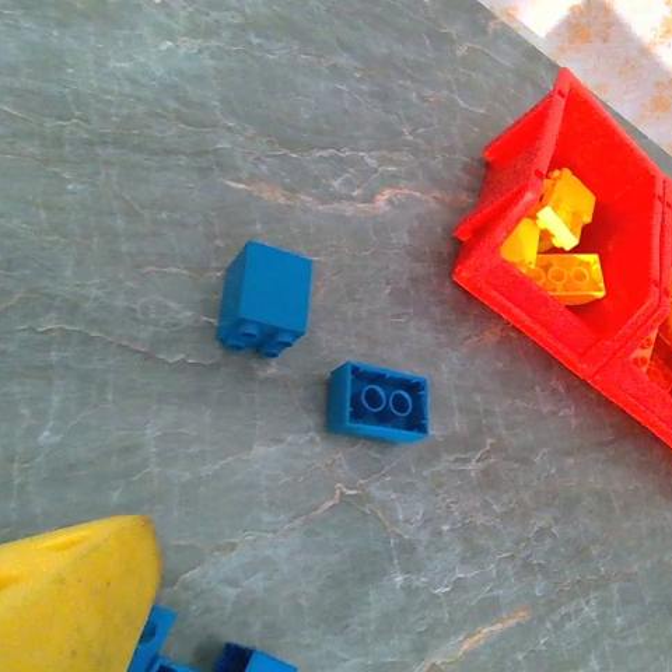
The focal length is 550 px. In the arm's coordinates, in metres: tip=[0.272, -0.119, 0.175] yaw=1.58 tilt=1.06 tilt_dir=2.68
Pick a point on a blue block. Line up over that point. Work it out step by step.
Blue block: at (263, 314)
Going straight down, the gripper lands at: (165, 570)
Gap right in the picture ≈ 0.014 m
Gap up in the picture ≈ 0.103 m
Picture right, in the arm's axes = (cos(yaw), sin(yaw)) = (cos(1.58), sin(1.58)) = (-0.009, 1.000)
Picture up, in the arm's axes = (-sin(yaw), cos(yaw)) = (-1.000, -0.009)
Move = gap right · picture right + gap up · picture up = 0.014 · (-0.009, 1.000) + 0.103 · (-1.000, -0.009) = (-0.103, 0.013) m
Goal = tip + move = (0.272, -0.119) + (-0.103, 0.013) = (0.169, -0.106) m
Distance to move = √((-0.103)² + 0.013²) = 0.104 m
Lined up before moving (within 0.02 m)? 0.104 ≥ 0.02, so no
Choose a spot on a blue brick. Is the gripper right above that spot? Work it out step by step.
Blue brick: at (161, 619)
Going straight down, the gripper lands at: (165, 570)
Gap right in the picture ≈ -0.008 m
Gap up in the picture ≈ -0.016 m
Picture right, in the arm's axes = (cos(yaw), sin(yaw)) = (cos(1.58), sin(1.58)) = (-0.009, 1.000)
Picture up, in the arm's axes = (-sin(yaw), cos(yaw)) = (-1.000, -0.009)
Move = gap right · picture right + gap up · picture up = -0.008 · (-0.009, 1.000) + (-0.016) · (-1.000, -0.009) = (0.016, -0.008) m
Goal = tip + move = (0.272, -0.119) + (0.016, -0.008) = (0.288, -0.127) m
Distance to move = √(0.016² + (-0.008)²) = 0.018 m
Lined up (within 0.02 m)? 0.018 < 0.02, so yes
